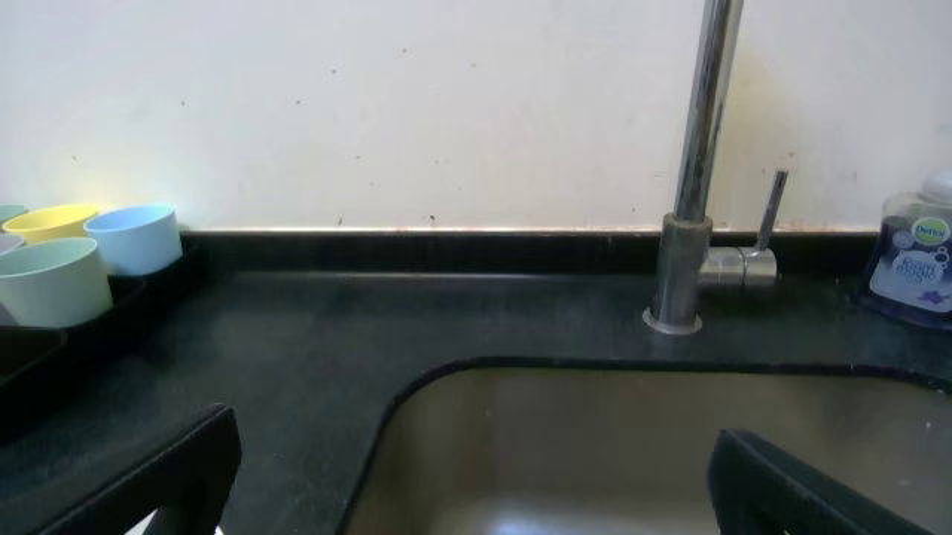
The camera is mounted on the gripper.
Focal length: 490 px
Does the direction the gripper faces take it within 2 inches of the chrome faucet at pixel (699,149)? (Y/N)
N
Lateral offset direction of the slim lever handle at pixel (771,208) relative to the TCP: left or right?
With the gripper as reference, the slim lever handle at pixel (771,208) sits to the right.
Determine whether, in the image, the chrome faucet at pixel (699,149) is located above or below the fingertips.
In the image, the chrome faucet at pixel (699,149) is above the fingertips.
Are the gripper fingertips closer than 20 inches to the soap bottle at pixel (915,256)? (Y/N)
Y
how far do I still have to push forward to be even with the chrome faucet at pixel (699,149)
The gripper's remaining advance to be level with the chrome faucet at pixel (699,149) is 0.269 meters.
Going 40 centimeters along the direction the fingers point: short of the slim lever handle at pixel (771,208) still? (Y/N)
N
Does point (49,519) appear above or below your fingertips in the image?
Point (49,519) appears below the fingertips in the image.
